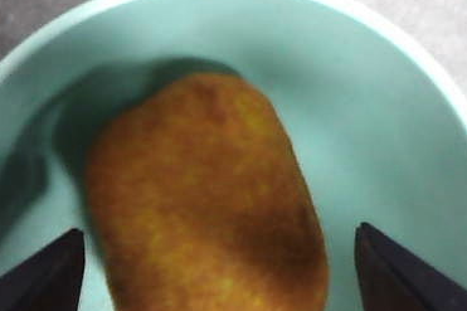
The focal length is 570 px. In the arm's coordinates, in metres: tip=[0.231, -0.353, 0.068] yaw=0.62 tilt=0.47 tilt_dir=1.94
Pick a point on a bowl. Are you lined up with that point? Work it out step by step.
Bowl: pixel (393, 147)
Going straight down, the gripper lands at: (226, 242)
Gap right in the image ~ 0.045 m
Gap up in the image ~ 0.021 m
Image right, in the arm's axes = (cos(yaw), sin(yaw)) = (cos(0.62), sin(0.62)) = (0.814, 0.581)
Image up, in the arm's axes = (-sin(yaw), cos(yaw)) = (-0.581, 0.814)
Move = gap right * image right + gap up * image up = 0.045 * (0.814, 0.581) + 0.021 * (-0.581, 0.814) = (0.024, 0.043) m
Target = tip + move = (0.231, -0.353) + (0.024, 0.043) = (0.255, -0.310) m
Length of the move = sqrt(0.024**2 + 0.043**2) = 0.049 m
Lined up (within 0.02 m)? 0.049 >= 0.02, so no
